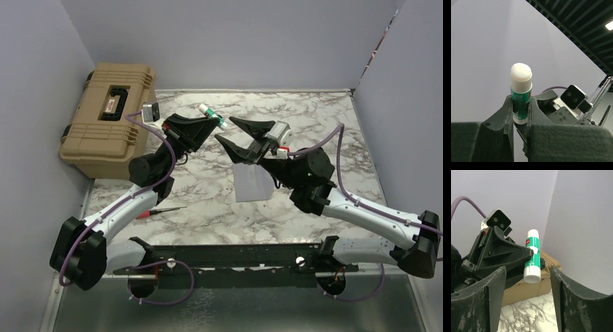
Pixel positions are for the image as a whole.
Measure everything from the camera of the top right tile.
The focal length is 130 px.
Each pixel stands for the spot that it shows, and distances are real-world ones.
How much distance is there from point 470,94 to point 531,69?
1.244 ft

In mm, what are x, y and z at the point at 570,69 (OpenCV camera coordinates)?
(244, -76, 850)

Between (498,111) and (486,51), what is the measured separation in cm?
72.3

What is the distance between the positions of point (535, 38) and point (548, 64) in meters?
0.177

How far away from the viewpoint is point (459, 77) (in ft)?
2.381

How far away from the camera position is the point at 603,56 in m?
2.699

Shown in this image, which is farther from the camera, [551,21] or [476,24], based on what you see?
[551,21]

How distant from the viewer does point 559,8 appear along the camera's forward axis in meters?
2.374

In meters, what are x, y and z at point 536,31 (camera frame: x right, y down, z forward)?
(0.027, -0.302, 0.807)

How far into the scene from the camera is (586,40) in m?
2.614

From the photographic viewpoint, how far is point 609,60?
271.5 cm

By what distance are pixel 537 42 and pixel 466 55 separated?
1.371 feet

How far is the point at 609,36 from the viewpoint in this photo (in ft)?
7.269

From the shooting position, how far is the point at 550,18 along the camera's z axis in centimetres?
266.8

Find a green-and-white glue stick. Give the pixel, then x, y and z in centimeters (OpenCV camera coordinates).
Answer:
(521, 88), at (-1.0, 0.7, 11.4)

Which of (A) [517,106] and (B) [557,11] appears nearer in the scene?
(A) [517,106]

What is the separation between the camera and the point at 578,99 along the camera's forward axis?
274 millimetres
